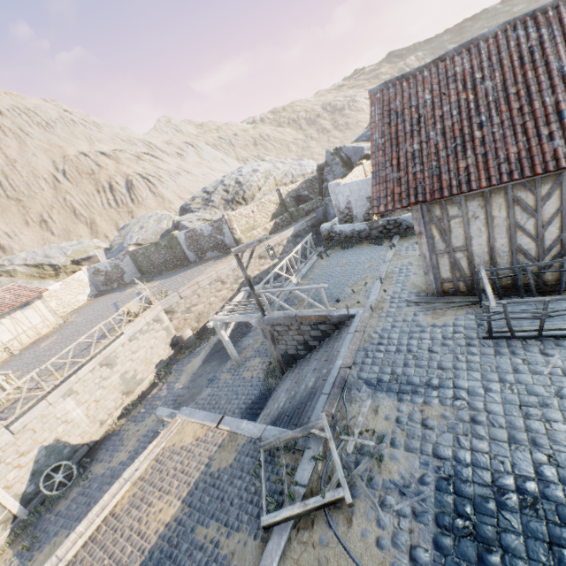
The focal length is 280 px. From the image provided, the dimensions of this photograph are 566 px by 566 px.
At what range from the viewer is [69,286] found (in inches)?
1121

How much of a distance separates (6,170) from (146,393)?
67537 mm

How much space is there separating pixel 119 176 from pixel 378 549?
226ft

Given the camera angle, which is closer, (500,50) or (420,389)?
(420,389)

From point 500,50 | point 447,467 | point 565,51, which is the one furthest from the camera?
point 500,50

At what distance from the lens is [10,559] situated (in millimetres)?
9727

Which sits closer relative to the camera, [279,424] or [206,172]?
[279,424]

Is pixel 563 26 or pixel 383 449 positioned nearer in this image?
pixel 383 449

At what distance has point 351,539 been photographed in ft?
13.5

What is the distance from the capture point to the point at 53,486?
1185cm

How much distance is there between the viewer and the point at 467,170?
21.9 feet

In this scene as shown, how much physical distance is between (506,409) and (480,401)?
38cm

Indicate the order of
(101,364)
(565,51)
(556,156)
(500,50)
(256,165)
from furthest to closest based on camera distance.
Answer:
(256,165)
(101,364)
(500,50)
(565,51)
(556,156)

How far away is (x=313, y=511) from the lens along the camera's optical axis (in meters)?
4.54

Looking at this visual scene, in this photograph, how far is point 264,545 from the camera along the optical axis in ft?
14.6

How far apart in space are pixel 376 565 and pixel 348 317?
6290 mm

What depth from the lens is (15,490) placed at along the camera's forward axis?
1091 cm

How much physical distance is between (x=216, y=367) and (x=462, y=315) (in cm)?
1236

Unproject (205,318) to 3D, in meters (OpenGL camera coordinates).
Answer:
(-5.56, -2.57, -20.34)

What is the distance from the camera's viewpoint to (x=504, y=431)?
4.61m

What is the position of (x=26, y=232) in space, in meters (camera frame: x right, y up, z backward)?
(-43.54, 8.65, -48.12)

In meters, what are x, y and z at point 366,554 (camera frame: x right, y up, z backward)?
(1.15, -3.74, -3.89)

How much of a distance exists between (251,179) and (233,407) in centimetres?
2630
